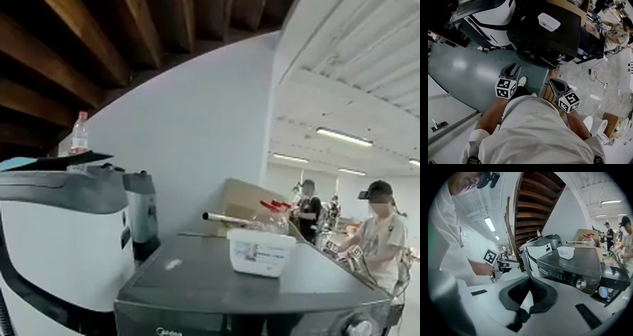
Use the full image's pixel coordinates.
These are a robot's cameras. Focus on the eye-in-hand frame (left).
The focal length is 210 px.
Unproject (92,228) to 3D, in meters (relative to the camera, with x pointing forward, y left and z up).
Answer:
(0.519, 0.315, -0.140)

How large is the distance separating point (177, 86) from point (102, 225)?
4.760ft

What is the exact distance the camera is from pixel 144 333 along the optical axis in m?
0.293

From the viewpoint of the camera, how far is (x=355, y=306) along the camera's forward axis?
10.68 inches

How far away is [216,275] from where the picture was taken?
438 millimetres

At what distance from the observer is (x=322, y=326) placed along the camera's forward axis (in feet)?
0.867

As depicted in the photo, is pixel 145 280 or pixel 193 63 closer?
pixel 145 280

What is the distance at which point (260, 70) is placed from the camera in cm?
183.0

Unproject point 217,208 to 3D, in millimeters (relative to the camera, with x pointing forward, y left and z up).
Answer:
(1746, -63, -336)

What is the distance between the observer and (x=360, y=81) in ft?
7.200

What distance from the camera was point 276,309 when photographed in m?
0.283

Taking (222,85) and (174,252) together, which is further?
(222,85)

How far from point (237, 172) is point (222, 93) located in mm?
675

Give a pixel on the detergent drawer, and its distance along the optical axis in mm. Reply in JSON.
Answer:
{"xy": [159, 332], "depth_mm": 289}

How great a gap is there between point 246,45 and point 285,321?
206.8 cm

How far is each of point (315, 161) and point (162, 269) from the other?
506.0 cm

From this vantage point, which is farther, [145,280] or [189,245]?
[189,245]

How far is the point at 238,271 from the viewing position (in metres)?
0.454
